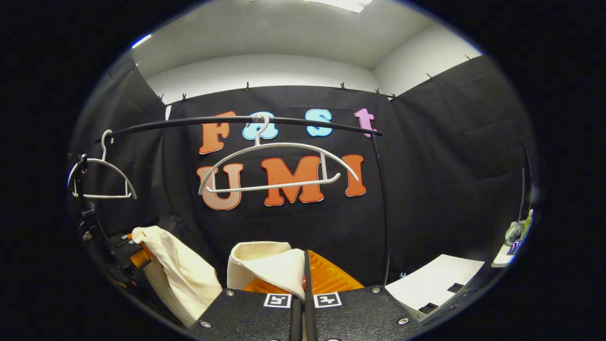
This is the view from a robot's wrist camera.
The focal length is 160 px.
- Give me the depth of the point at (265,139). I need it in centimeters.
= 102.1
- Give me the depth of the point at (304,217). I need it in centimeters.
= 92.1
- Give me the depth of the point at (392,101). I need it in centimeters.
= 135.4
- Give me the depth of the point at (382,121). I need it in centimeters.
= 124.5
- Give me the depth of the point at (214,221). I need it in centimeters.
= 85.7
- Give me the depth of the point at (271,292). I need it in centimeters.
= 7.3
